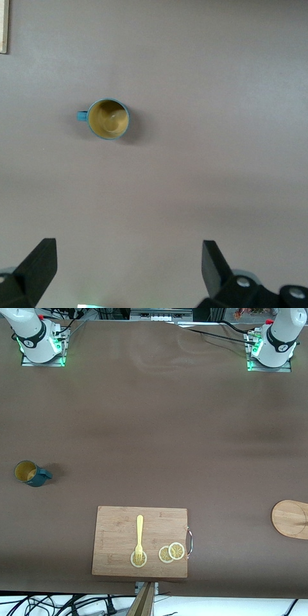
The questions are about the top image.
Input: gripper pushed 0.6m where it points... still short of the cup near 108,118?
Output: No.
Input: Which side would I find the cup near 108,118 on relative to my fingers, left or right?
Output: Left.
